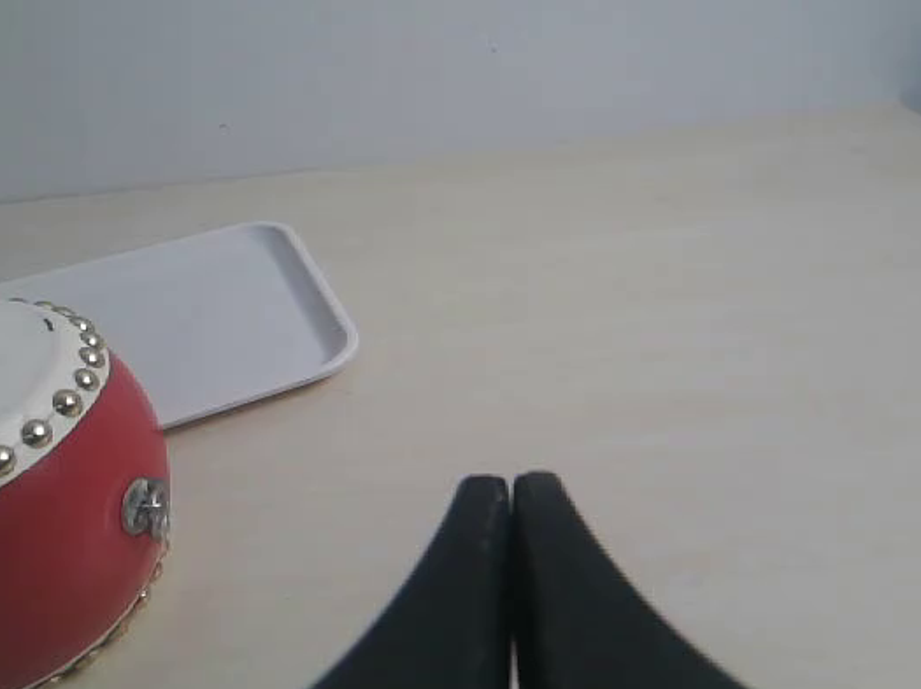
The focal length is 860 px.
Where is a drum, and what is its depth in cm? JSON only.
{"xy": [35, 511], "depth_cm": 27.0}
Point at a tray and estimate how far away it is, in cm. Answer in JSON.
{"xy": [204, 325], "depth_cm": 49.8}
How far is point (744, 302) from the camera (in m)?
0.490
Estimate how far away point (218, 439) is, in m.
0.418
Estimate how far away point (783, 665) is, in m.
0.302
